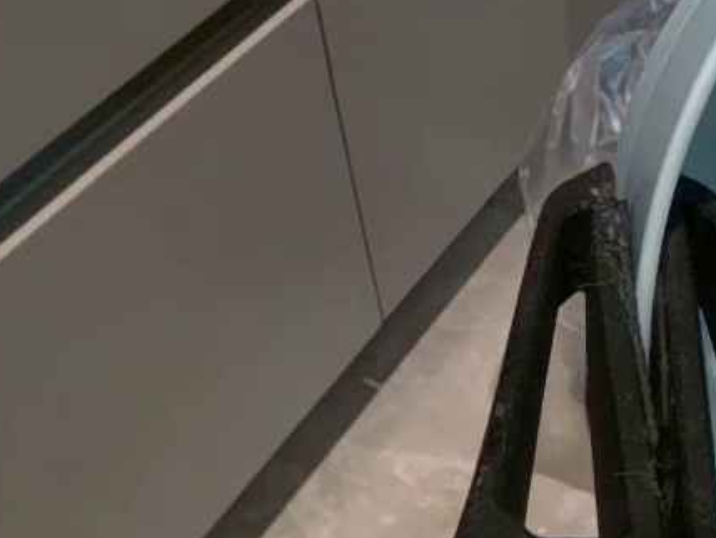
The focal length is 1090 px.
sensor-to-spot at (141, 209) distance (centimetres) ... 59
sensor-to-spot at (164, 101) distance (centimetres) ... 59
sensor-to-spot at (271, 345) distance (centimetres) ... 75
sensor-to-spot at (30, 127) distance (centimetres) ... 52
